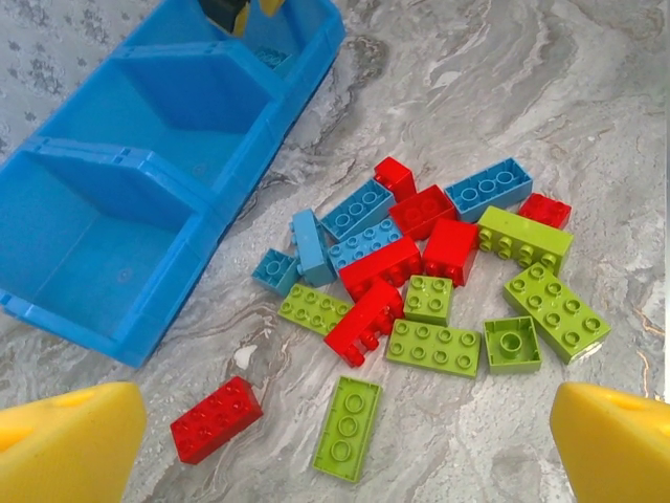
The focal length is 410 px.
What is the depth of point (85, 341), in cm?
31.1
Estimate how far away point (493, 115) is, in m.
0.408
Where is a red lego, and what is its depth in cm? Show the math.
Location: (228, 411)
Edges: (200, 403), (229, 440)
Size in pixels = √((229 − 200)² + (440 − 403)²) = 47 px
Actual size ≈ 3.5 cm
Distance from the camera = focal length × actual size ÷ size in pixels = 410 × 3.5 ÷ 47 = 30.5 cm
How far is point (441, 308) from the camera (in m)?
0.295
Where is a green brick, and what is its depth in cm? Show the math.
Location: (568, 325)
Edges: (520, 273), (591, 348)
Size in pixels = √((591 − 520)² + (348 − 273)²) = 103 px
Actual size ≈ 6.4 cm
Distance from the camera = focal length × actual size ÷ size in pixels = 410 × 6.4 ÷ 103 = 25.5 cm
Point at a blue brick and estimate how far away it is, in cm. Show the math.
Location: (504, 183)
Edges: (456, 207), (527, 173)
Size in pixels = √((527 − 456)² + (207 − 173)²) = 79 px
Actual size ≈ 6.2 cm
Distance from the camera = focal length × actual size ÷ size in pixels = 410 × 6.2 ÷ 79 = 32.2 cm
